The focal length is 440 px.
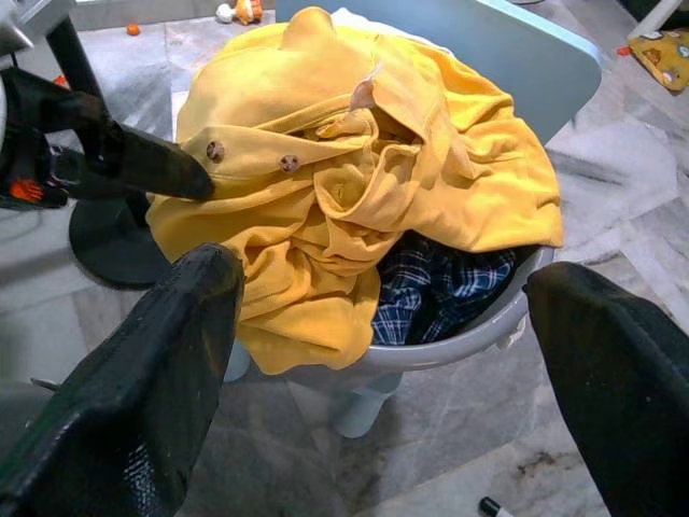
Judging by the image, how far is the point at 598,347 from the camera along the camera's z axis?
0.076 meters

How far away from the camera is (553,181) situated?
0.400m

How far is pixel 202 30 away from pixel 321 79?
120.4cm

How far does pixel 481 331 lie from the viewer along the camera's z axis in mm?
346

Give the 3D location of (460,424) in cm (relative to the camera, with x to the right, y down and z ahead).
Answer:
(23.9, 34.5, 89.8)

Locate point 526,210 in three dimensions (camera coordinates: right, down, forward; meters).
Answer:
(0.159, -0.040, 0.380)

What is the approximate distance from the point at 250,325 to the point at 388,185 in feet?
0.405

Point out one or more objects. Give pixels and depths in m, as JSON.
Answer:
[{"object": "blue checked garment", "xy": [443, 291], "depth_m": 0.364}]

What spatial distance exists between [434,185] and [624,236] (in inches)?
45.09

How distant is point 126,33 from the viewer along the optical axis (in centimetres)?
122.5

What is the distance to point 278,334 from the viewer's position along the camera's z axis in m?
0.277

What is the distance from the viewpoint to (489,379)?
95.3 centimetres

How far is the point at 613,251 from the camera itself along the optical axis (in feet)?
3.886

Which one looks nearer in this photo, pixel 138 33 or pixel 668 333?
pixel 668 333

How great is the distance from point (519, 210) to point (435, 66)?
0.528ft

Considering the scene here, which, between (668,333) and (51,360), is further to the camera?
(51,360)

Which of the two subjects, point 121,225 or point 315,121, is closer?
point 315,121

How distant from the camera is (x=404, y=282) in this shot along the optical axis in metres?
0.341
